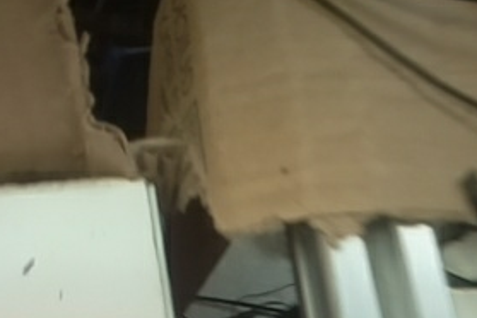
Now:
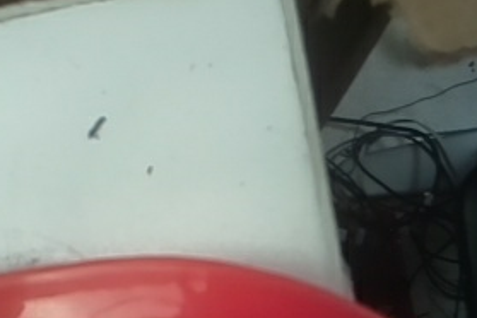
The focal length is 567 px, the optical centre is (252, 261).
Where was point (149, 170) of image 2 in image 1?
[60, 295]
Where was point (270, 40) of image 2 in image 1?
[141, 221]
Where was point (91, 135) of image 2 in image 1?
[24, 272]
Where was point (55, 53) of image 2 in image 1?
[5, 220]
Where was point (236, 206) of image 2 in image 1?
[115, 317]
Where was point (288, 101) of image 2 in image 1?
[150, 256]
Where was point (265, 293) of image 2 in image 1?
out of view
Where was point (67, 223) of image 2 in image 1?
out of view
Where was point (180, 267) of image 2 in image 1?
out of view
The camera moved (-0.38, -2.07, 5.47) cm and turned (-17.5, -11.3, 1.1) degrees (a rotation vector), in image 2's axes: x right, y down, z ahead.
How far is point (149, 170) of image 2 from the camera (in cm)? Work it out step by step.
Match in image 1: (60, 295)
Lens distortion: small
Without the rotation = (60, 295) rotated by (17.5, 11.3, -1.1) degrees = (175, 123)
Disparity in y = 123 - 170 = -47 px
Pixels from centre = 123 - 261 = -138 px
Depth = (focal length × move down - pixels from centre × move ahead) / disparity = (567 × (-2.07) - (-138) × 5.47) / (-47) = (-1173.69 - (-754.86)) / (-47) = -418.83 / (-47) = 8.9 cm
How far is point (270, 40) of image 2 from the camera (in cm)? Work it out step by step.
Match in image 1: (141, 221)
Lens distortion: small
Without the rotation = (141, 221) rotated by (17.5, 11.3, -1.1) degrees = (249, 41)
Disparity in x = 249 - 270 = -21 px
Pixels from centre = 249 - 252 = -3 px
Depth = (focal length × move right - pixels from centre × move ahead) / disparity = (567 × (-0.38) - (-3) × 5.47) / (-21) = (-215.46 - (-16.41)) / (-21) = -199.05 / (-21) = 9.5 cm
